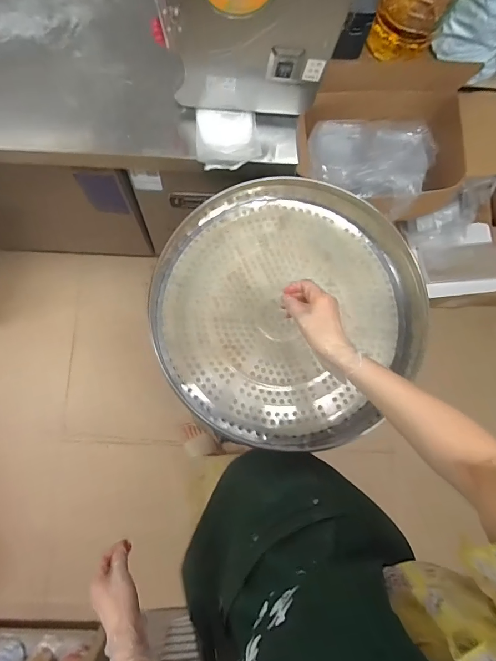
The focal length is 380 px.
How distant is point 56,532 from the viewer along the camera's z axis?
126.2 centimetres

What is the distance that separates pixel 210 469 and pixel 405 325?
611 mm

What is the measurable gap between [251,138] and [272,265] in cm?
24.7

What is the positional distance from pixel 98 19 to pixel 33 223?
2.741 feet

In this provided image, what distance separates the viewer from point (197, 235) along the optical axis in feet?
2.577

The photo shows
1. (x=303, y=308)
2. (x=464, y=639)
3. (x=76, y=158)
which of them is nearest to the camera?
(x=464, y=639)

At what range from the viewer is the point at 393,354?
0.792 m

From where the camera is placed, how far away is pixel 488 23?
0.837 meters

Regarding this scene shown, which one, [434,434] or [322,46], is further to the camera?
[322,46]

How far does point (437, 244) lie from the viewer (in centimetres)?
124.6

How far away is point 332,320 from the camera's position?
1.749 feet

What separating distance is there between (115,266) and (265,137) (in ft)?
2.866

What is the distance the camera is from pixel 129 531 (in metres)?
1.280

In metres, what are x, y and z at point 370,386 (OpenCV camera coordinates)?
(0.152, 0.070, 0.495)

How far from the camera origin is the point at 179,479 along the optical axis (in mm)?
1328

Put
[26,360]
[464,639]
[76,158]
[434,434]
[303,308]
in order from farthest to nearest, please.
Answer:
[26,360] > [76,158] > [303,308] > [434,434] > [464,639]

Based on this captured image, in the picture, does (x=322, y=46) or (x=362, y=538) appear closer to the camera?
(x=362, y=538)

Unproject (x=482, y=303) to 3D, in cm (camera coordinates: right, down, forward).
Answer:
(84.9, -10.3, 146.4)

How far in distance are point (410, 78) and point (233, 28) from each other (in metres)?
0.637

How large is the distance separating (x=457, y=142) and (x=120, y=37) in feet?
2.737

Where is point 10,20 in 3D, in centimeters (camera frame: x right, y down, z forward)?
(-46.7, -60.8, 69.3)

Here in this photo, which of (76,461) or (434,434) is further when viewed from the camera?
(76,461)

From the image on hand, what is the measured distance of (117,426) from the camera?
4.531ft
